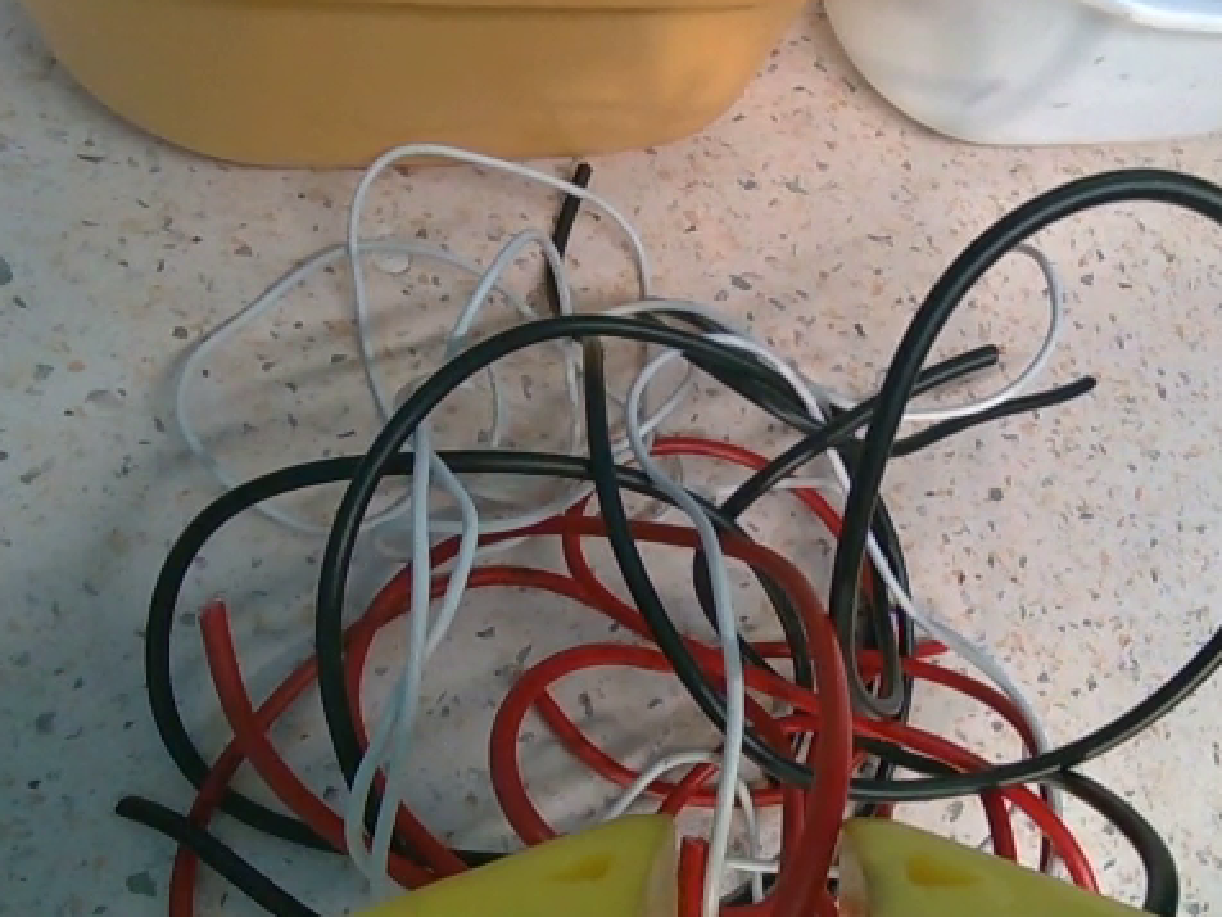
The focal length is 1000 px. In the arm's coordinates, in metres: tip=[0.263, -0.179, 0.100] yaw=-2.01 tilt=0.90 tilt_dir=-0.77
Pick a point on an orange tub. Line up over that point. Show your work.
Orange tub: pixel (250, 24)
Spot straight below the gripper: (570, 874)
Offset right in the picture ≈ -0.064 m
Offset up in the picture ≈ 0.113 m
Picture right, in the arm's axes = (cos(yaw), sin(yaw)) = (cos(-2.01), sin(-2.01)) = (-0.425, -0.905)
Picture up, in the arm's axes = (-sin(yaw), cos(yaw)) = (0.905, -0.425)
Move = offset right × picture right + offset up × picture up = -0.064 × (-0.425, -0.905) + 0.113 × (0.905, -0.425) = (0.129, 0.010) m
New position = tip + move = (0.263, -0.179) + (0.129, 0.010) = (0.392, -0.169) m
Length of the move = √(0.129² + 0.010²) = 0.129 m
Lined up already (within 0.02 m)? 0.129 ≥ 0.02, so no
